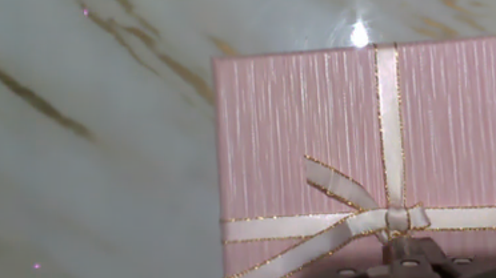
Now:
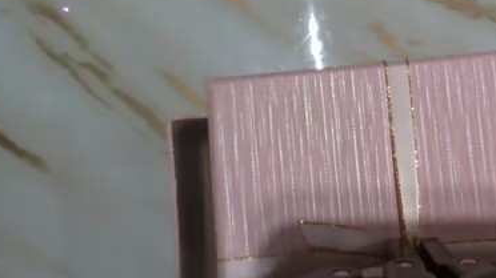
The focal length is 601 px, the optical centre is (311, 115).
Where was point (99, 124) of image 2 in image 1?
[143, 91]
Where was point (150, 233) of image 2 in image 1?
[194, 206]
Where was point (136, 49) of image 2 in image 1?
[182, 13]
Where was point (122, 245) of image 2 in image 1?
[165, 218]
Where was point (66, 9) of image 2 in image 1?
out of view
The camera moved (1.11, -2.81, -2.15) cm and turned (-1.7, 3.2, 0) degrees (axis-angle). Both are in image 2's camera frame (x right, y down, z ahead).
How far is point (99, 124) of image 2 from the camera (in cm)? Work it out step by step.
Same point in image 1: (143, 91)
Lens distortion: small
With the camera's turn undone = (143, 91) rotated by (1.7, -3.2, 0) degrees = (106, 73)
Shift in y = 73 - 124 = -51 px
Pixels from centre = 73 - 115 = -42 px
Depth = (focal length × move down - pixels from centre × move ahead) / shift = (601 × (-2.81) - (-42) × (-2.15)) / (-51) = (-1688.81 - 90.3) / (-51) = -1779.11 / (-51) = 34.9 cm
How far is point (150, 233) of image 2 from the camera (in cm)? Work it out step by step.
Same point in image 1: (194, 206)
Lens distortion: small
With the camera's turn undone = (194, 206) rotated by (1.7, -3.2, 0) degrees = (159, 189)
Shift in y = 189 - 233 = -44 px
Pixels from centre = 189 - 115 = 74 px
Depth = (focal length × move down - pixels from centre × move ahead) / shift = (601 × (-2.81) - 74 × (-2.15)) / (-44) = (-1688.81 - (-159.1)) / (-44) = -1529.71 / (-44) = 34.8 cm
